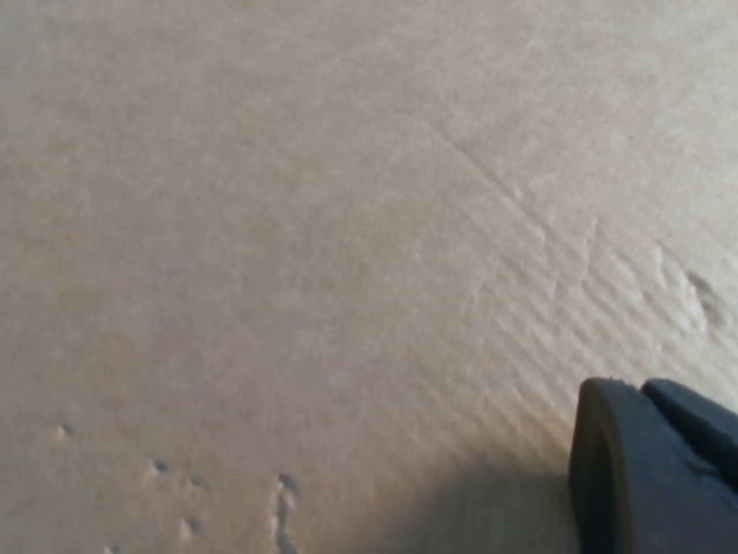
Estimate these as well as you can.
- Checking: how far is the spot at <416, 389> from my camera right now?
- 0.12 m.
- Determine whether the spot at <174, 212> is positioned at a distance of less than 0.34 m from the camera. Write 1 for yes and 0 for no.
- 1
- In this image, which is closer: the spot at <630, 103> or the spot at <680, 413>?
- The spot at <680, 413>.
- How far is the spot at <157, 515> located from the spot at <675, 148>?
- 0.13 m.
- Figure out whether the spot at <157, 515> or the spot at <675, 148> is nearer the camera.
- The spot at <157, 515>.
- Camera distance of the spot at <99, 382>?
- 0.12 m.
